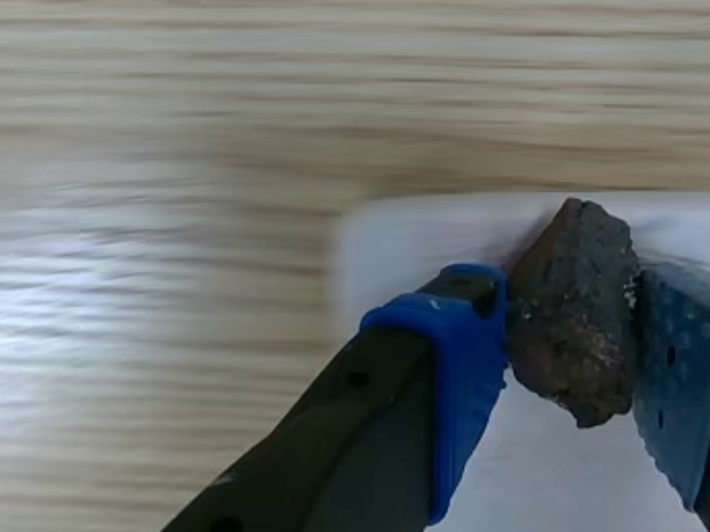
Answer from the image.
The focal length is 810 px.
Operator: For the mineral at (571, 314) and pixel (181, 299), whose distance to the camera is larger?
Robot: It would be pixel (181, 299).
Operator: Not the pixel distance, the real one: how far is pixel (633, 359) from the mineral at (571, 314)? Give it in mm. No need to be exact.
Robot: Roughly 14 millimetres.
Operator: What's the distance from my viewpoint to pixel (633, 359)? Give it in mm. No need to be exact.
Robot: It's about 124 millimetres away.
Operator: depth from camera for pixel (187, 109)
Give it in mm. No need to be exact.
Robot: It's 126 millimetres away.
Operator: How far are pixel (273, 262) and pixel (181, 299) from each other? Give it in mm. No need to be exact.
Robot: Looks like 18 millimetres.
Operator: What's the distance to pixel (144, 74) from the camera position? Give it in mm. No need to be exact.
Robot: I'd estimate 125 millimetres.
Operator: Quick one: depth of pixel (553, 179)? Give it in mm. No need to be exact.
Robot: Estimated at 119 millimetres.
